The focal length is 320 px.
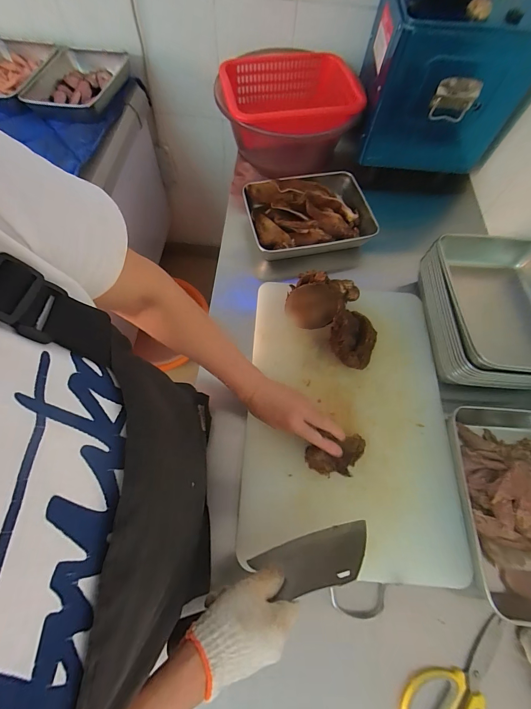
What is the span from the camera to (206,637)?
0.333 meters

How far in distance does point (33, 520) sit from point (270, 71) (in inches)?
37.68

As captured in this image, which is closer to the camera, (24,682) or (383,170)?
(24,682)

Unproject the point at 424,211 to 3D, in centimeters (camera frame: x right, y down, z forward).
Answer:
(42.5, -39.0, 82.7)

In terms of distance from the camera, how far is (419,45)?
50.0 cm

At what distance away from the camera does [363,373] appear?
1.840 feet

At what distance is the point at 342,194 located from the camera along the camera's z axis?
0.720 m

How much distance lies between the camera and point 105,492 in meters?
0.159

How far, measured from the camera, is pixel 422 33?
48.6 cm

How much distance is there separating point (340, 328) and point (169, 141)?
963 mm

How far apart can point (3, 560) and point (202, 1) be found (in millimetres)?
1096

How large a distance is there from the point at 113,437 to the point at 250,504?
374mm

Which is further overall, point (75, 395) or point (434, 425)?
point (434, 425)

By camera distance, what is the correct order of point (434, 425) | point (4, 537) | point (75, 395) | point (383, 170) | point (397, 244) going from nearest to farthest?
point (4, 537) → point (75, 395) → point (434, 425) → point (383, 170) → point (397, 244)

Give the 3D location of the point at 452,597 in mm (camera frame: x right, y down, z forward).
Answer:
(272, 346, 518)

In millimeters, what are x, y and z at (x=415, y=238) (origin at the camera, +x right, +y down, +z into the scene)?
(426, -339, 886)

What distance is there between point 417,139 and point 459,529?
732mm

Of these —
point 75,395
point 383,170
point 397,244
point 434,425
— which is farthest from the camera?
point 397,244

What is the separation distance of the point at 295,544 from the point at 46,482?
0.397 metres

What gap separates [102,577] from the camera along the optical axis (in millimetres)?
156

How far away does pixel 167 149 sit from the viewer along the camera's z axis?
3.409 feet

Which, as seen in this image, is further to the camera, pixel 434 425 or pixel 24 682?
pixel 434 425

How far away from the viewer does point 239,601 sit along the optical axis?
1.180 ft
